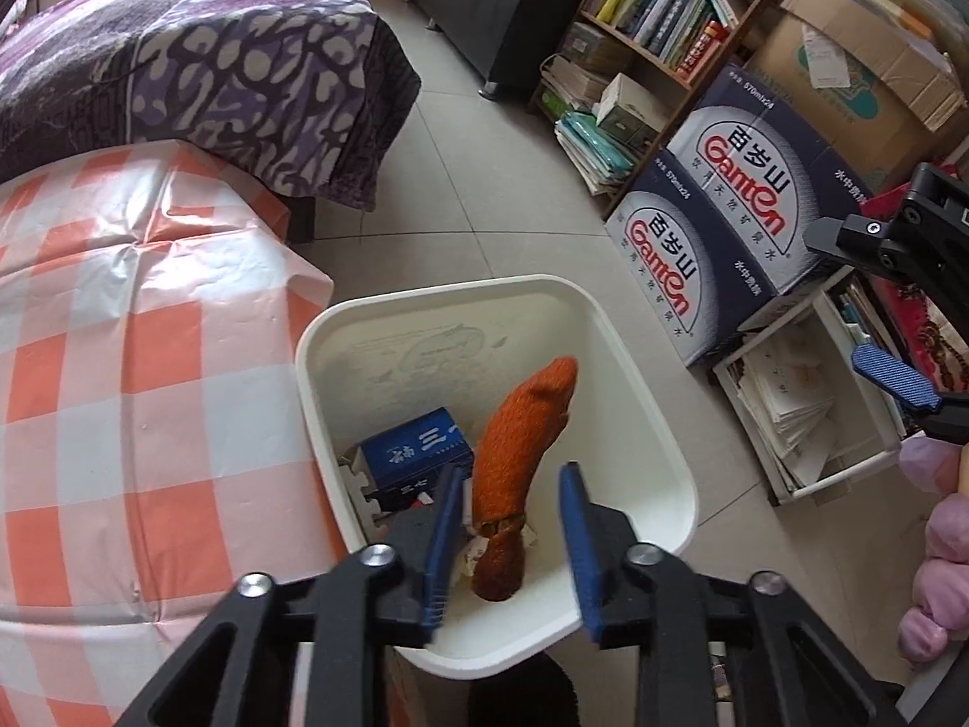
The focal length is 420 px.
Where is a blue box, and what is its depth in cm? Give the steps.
Pixel: (405, 459)
Opposite edges: (370, 482), (463, 436)
Apparent size = √((463 − 370)² + (482 − 436)²) = 104 px
Real size ≈ 10.8 cm
Depth = focal length × real size ÷ apparent size = 420 × 10.8 ÷ 104 = 43.6 cm
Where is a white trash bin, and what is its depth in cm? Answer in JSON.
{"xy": [376, 362], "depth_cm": 29.5}
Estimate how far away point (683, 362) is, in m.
0.744
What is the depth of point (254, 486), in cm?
17.1
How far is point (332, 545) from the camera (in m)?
0.177
